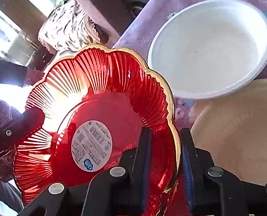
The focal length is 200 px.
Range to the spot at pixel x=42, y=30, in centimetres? It's about 223.2cm away.
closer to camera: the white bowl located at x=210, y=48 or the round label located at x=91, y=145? The round label is closer.
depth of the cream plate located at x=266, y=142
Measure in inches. It's roughly 6.9in from the lens.
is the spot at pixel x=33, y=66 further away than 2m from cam yes
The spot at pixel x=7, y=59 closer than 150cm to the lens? no
